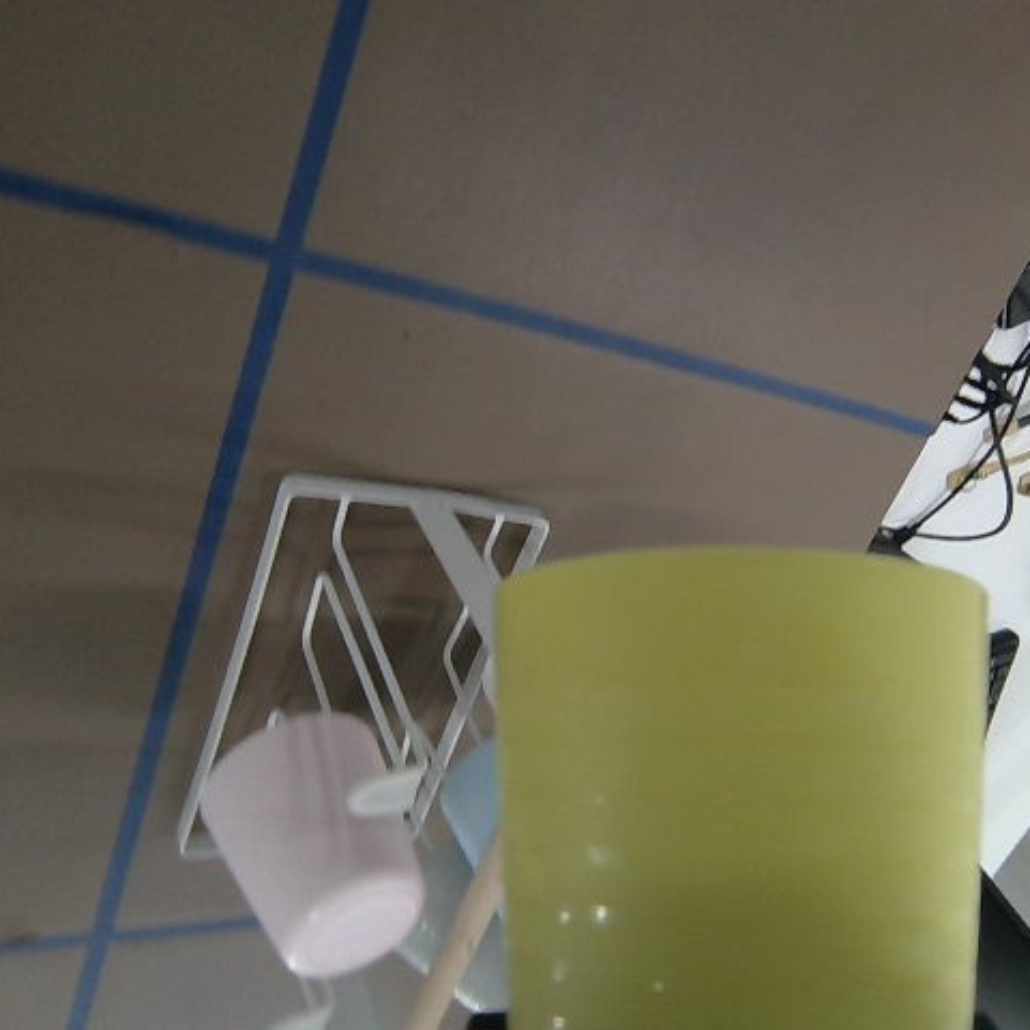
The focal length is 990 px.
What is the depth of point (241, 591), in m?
0.46
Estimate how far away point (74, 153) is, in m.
0.34
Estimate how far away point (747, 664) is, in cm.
10.6
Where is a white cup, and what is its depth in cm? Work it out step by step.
Pixel: (329, 878)
Endpoints: (264, 729), (378, 958)
Apparent size = √((378 - 264)² + (958 - 729)²) = 256 px
Physical size ≈ 10.1 cm
Distance from the camera = focal length · physical size / apparent size = 990 · 10.1 / 256 = 39.1 cm
